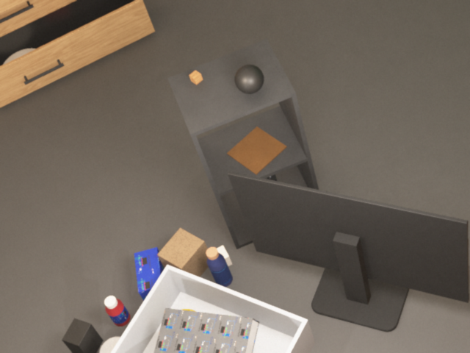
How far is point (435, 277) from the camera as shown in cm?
195.5

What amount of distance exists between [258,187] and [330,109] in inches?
27.16

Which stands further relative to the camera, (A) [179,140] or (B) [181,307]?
(A) [179,140]

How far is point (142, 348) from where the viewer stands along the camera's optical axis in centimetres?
219.2

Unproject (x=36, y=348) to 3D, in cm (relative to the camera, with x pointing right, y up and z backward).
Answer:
(-52.0, -44.9, -227.9)

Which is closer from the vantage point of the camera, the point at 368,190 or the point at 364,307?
the point at 364,307

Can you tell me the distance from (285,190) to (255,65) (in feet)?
0.959

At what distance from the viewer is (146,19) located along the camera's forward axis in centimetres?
285.7

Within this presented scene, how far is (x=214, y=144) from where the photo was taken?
223.5 centimetres

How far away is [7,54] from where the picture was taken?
296.1 cm

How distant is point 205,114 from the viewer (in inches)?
77.85

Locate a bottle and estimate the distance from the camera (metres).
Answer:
(117, 311), 2.210 metres

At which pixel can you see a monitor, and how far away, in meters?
(357, 248), 1.936 meters

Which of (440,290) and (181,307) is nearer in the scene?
(440,290)

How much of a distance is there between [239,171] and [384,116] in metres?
0.554

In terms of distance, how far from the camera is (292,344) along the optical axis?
6.538 ft

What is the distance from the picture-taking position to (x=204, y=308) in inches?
88.07

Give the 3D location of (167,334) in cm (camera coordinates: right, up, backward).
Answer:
(-15.9, -37.5, -206.3)

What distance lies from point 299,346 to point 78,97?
3.994ft
